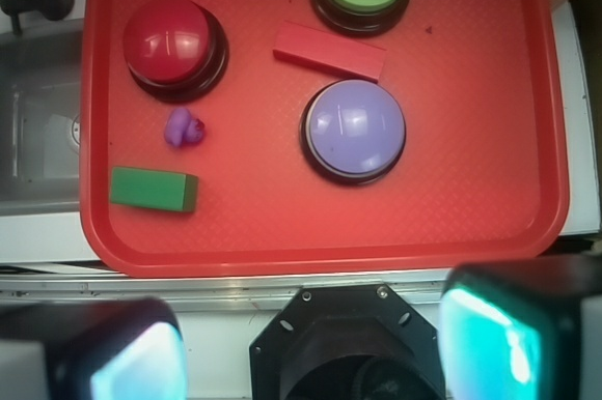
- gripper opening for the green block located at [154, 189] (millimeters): 29
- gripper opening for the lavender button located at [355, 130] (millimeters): 78
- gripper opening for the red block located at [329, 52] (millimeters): 30
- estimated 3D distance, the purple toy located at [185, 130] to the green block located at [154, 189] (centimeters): 5
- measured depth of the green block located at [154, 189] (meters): 0.26
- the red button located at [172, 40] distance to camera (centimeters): 25
